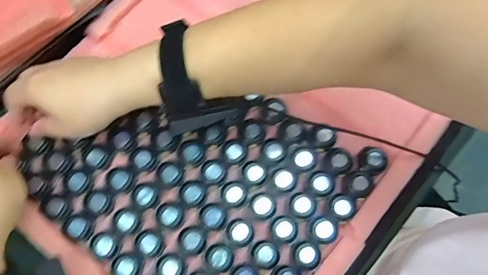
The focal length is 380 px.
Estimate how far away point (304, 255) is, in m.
0.360
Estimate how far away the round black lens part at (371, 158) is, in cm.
39.2
